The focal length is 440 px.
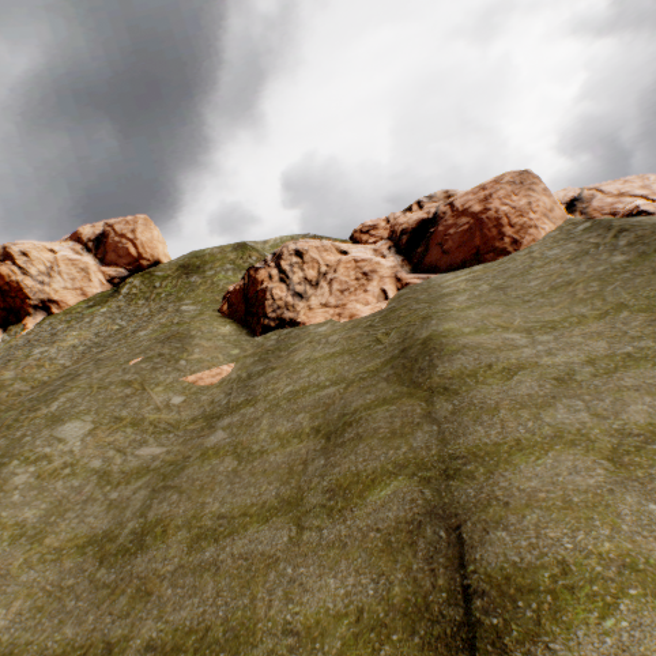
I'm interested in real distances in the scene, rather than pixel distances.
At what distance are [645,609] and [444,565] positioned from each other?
2532 mm

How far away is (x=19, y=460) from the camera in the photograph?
17039 millimetres

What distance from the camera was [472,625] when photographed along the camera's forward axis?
570cm

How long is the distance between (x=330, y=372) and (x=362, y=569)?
10.4 meters

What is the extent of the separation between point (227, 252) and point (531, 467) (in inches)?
1912

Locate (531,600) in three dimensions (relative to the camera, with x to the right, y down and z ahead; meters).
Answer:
(2.55, 3.47, 5.63)

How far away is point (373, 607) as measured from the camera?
6.68 meters

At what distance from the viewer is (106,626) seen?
28.9 feet

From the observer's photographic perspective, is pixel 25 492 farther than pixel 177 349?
No

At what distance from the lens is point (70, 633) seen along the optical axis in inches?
355

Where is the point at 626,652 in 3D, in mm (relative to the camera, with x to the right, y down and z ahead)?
(3088, 3390, 4680)

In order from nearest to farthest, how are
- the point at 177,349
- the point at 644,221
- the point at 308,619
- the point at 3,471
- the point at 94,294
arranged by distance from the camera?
the point at 308,619
the point at 3,471
the point at 644,221
the point at 177,349
the point at 94,294

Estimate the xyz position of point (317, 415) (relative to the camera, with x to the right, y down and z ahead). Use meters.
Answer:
(-0.40, 2.90, 14.26)

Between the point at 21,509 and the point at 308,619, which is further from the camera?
the point at 21,509

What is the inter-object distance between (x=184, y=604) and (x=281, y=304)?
2195cm

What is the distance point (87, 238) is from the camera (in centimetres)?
5642

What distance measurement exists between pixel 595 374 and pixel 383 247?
22.8 m

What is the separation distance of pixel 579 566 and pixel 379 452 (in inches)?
197

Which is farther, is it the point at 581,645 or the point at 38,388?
the point at 38,388

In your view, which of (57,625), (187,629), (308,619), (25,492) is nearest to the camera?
(308,619)

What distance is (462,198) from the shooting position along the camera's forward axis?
29.6 metres

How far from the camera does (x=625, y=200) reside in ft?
174

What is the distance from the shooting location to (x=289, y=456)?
1240cm
